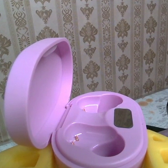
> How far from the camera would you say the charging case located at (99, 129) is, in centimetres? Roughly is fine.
8 centimetres
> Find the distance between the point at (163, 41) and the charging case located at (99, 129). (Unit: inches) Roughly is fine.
31 inches
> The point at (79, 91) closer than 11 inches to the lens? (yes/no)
no
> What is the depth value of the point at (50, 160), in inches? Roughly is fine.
3 inches
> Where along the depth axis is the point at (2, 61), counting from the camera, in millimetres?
531 millimetres
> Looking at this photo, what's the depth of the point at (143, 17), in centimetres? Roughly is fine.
68 centimetres
